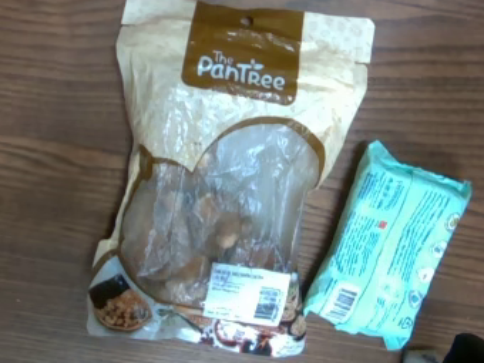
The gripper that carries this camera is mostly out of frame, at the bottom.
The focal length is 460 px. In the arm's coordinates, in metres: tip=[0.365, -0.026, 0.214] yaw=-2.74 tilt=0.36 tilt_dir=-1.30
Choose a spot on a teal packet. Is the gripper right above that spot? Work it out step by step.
Teal packet: at (407, 202)
Where the gripper would land: (179, 218)
Error right in the picture: about 0.144 m
Error up in the picture: about 0.009 m
Picture right, in the arm's axes = (cos(yaw), sin(yaw)) = (cos(-2.74), sin(-2.74)) = (-0.920, -0.391)
Picture up, in the arm's axes = (-sin(yaw), cos(yaw)) = (0.391, -0.920)
Move = error right * picture right + error up * picture up = 0.144 * (-0.920, -0.391) + 0.009 * (0.391, -0.920) = (-0.129, -0.065) m
Target = tip + move = (0.365, -0.026) + (-0.129, -0.065) = (0.236, -0.091) m
Length of the move = sqrt((-0.129)^2 + (-0.065)^2) = 0.144 m
Lined up (within 0.02 m)? 0.144 >= 0.02, so no
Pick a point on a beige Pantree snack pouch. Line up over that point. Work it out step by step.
Beige Pantree snack pouch: at (245, 79)
Where the gripper would land: (179, 218)
Error right in the picture: about 0.040 m
Error up in the picture: about 0.085 m
Picture right, in the arm's axes = (cos(yaw), sin(yaw)) = (cos(-2.74), sin(-2.74)) = (-0.920, -0.391)
Picture up, in the arm's axes = (-sin(yaw), cos(yaw)) = (0.391, -0.920)
Move = error right * picture right + error up * picture up = 0.040 * (-0.920, -0.391) + 0.085 * (0.391, -0.920) = (-0.004, -0.094) m
Target = tip + move = (0.365, -0.026) + (-0.004, -0.094) = (0.361, -0.120) m
Length of the move = sqrt((-0.004)^2 + (-0.094)^2) = 0.094 m
Lined up before the move (within 0.02 m)? 0.094 >= 0.02, so no
